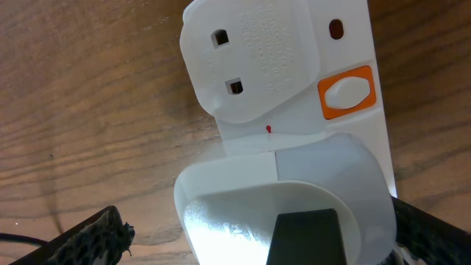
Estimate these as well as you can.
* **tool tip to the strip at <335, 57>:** 7.2 cm
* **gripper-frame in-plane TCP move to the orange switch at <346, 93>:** right: 4.2 cm and up: 4.7 cm
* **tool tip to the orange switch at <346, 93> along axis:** 1.4 cm
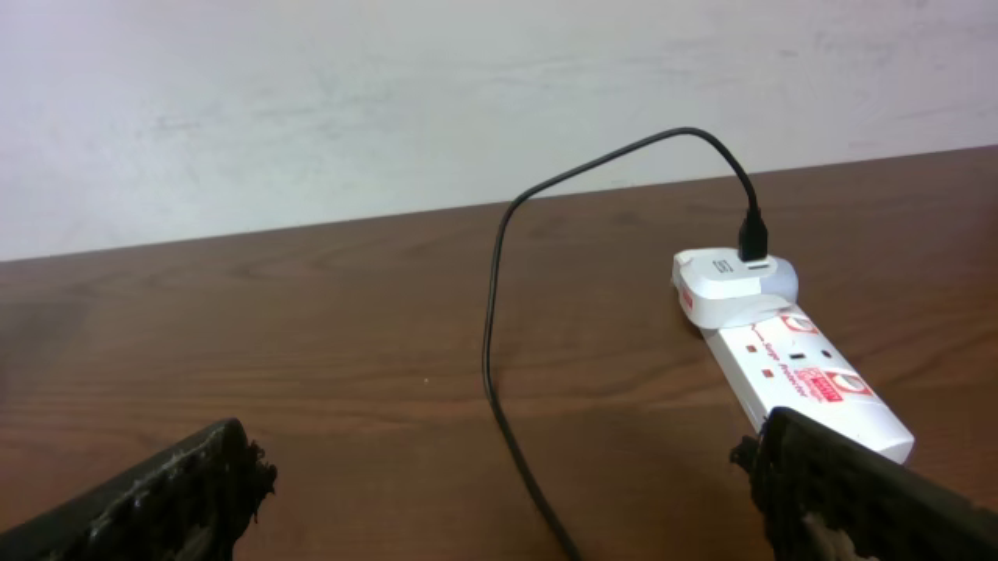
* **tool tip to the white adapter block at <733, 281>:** 27.8 cm
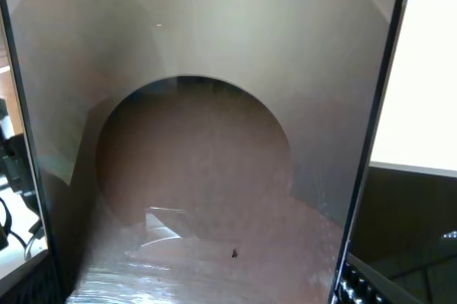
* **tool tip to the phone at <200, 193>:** 2.8 cm
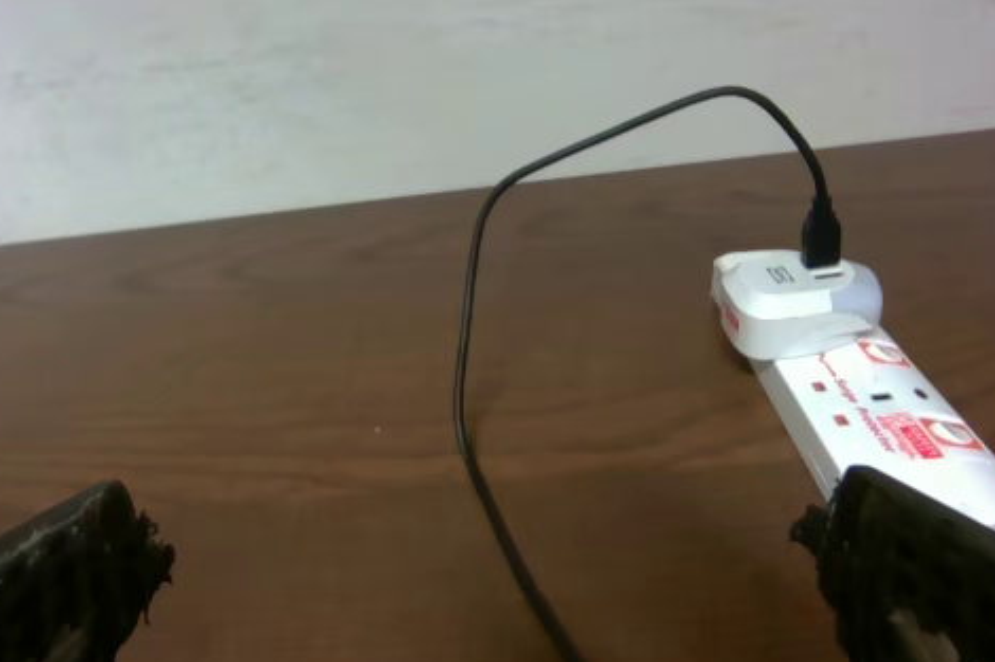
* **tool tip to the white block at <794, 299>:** 27.7 cm
